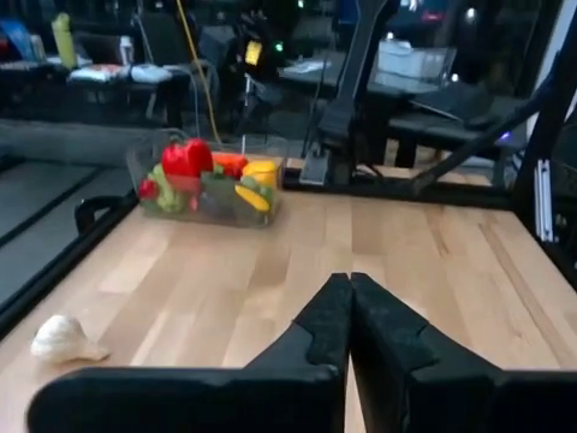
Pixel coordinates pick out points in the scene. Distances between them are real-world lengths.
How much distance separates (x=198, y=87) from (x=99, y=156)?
1.215 metres

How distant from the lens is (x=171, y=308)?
48.7 cm

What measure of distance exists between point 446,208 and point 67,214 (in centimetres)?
218.9

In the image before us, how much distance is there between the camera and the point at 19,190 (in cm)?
255.5

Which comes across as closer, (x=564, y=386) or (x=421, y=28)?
(x=564, y=386)

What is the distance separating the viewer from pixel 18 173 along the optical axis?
2784 mm

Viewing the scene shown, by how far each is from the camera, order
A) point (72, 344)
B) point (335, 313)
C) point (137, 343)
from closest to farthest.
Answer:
point (335, 313) < point (72, 344) < point (137, 343)

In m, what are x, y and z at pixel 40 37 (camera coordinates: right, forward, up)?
(-1.319, 2.166, 0.952)

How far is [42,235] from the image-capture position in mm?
2089

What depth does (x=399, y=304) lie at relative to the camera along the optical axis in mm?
80

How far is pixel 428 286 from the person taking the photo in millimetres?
531

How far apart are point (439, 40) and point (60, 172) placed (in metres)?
2.641

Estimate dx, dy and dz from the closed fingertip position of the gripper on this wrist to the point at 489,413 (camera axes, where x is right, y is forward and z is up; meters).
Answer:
(0.000, -0.074, 0.002)

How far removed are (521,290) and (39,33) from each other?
2586 mm

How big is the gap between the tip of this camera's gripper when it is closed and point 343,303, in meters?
0.028

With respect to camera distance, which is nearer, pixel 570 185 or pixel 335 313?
pixel 335 313

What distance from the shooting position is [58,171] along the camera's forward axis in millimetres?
2832

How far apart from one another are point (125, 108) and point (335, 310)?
3859 mm

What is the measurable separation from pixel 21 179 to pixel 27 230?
75.9cm

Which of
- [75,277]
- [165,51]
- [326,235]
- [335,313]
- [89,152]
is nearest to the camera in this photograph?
[335,313]

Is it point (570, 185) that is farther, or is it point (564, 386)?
point (570, 185)

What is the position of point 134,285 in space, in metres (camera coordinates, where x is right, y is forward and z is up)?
(-0.201, 0.522, -0.091)

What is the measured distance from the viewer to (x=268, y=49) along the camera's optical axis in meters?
0.531

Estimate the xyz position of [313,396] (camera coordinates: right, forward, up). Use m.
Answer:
(0.002, 0.035, -0.016)

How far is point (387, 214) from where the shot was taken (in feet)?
2.334

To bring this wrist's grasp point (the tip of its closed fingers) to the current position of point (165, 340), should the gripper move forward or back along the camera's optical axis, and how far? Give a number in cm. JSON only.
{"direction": "forward", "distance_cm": 33.2}

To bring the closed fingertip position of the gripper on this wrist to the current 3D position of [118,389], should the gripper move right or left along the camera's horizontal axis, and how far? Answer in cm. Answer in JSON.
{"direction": "left", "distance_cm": 3.4}
